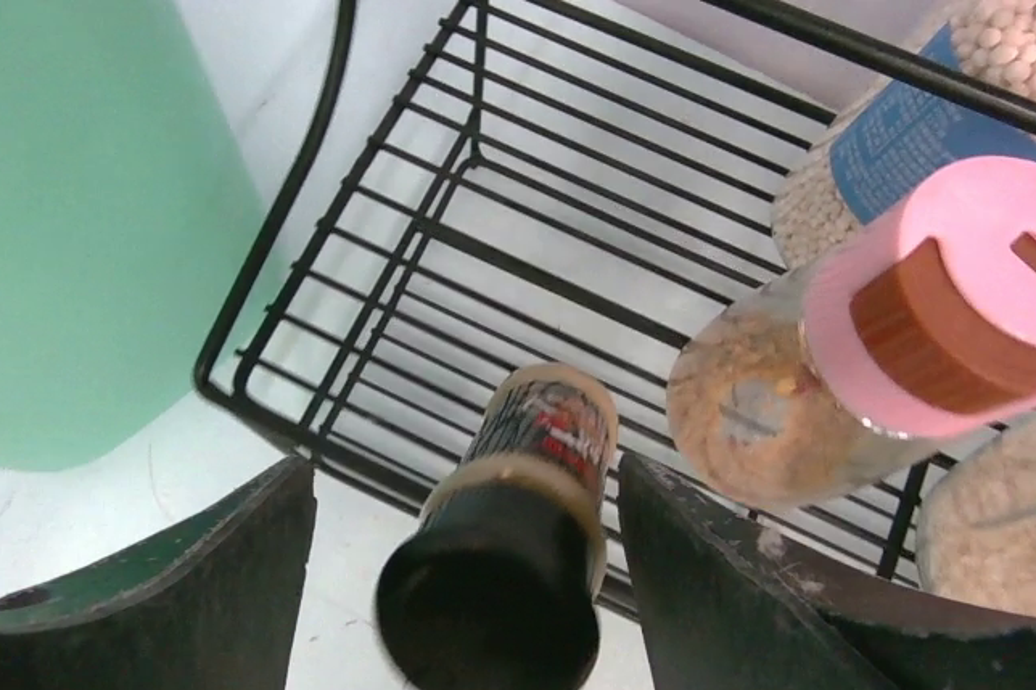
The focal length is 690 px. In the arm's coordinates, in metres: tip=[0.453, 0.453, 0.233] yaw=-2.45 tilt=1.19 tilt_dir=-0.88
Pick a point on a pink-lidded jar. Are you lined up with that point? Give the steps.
Pink-lidded jar: at (972, 290)
Going straight down, the gripper lands at: (465, 468)
Gap right in the picture ≈ 0.088 m
Gap up in the picture ≈ 0.023 m
Picture right, in the arm's axes = (cos(yaw), sin(yaw)) = (cos(-2.45), sin(-2.45)) = (-0.770, -0.638)
Picture up, in the arm's axes = (-sin(yaw), cos(yaw)) = (0.638, -0.770)
Move = gap right × picture right + gap up × picture up = 0.088 × (-0.770, -0.638) + 0.023 × (0.638, -0.770) = (-0.053, -0.074) m
Target = tip + move = (0.453, 0.453) + (-0.053, -0.074) = (0.400, 0.379) m
Length of the move = √((-0.053)² + (-0.074)²) = 0.091 m
Lined up (within 0.02 m)? 0.091 ≥ 0.02, so no
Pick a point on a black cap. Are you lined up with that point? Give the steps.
Black cap: at (510, 549)
Going straight down, the gripper lands at: (465, 468)
Gap right in the picture ≈ 0.007 m
Gap up in the picture ≈ -0.019 m
Picture right, in the arm's axes = (cos(yaw), sin(yaw)) = (cos(-2.45), sin(-2.45)) = (-0.770, -0.638)
Picture up, in the arm's axes = (-sin(yaw), cos(yaw)) = (0.638, -0.770)
Move = gap right × picture right + gap up × picture up = 0.007 × (-0.770, -0.638) + (-0.019) × (0.638, -0.770) = (-0.018, 0.010) m
Target = tip + move = (0.453, 0.453) + (-0.018, 0.010) = (0.435, 0.463) m
Length of the move = √((-0.018)² + 0.010²) = 0.021 m
Lined up (within 0.02 m)? 0.021 ≥ 0.02, so no
